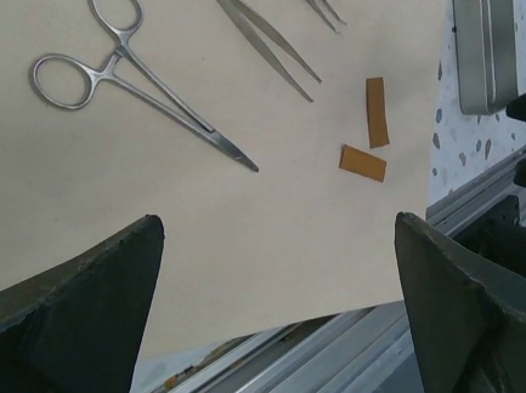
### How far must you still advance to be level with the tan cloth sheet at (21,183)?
1.8 inches

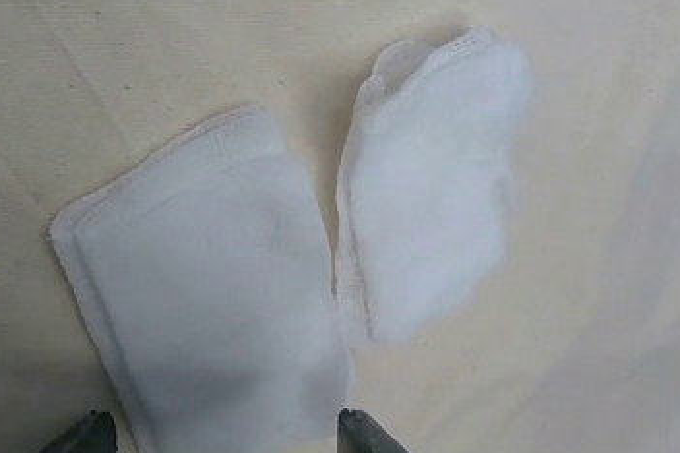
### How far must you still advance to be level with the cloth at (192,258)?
0.8 inches

